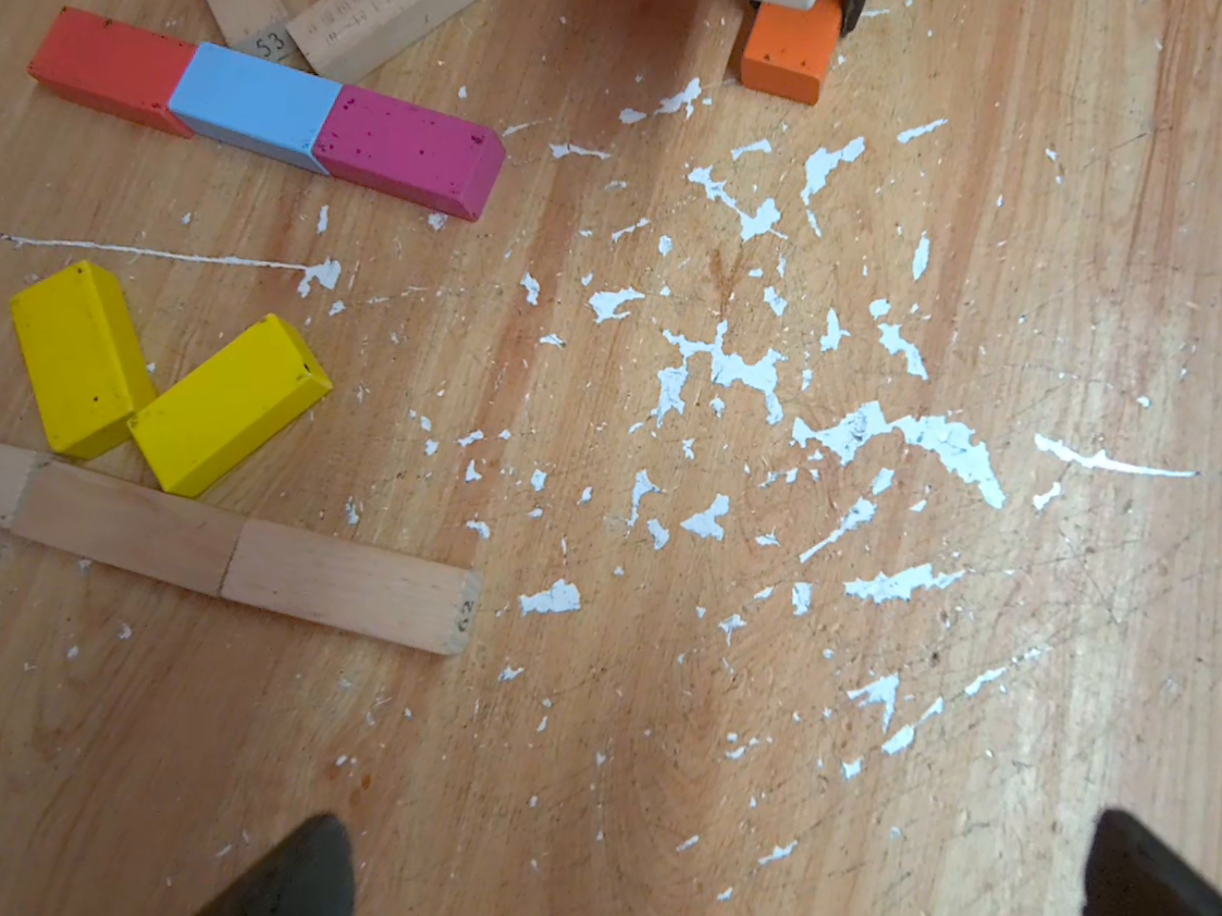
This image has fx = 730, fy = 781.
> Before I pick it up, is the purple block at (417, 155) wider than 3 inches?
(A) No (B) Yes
A
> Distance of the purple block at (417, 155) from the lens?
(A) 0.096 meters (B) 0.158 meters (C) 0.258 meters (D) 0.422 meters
C
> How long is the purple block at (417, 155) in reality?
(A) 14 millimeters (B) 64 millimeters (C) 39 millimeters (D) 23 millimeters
B
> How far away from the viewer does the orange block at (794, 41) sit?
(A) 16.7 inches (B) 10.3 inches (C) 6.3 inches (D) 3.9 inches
B
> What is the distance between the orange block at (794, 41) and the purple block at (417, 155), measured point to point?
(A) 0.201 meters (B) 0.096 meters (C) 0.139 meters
C
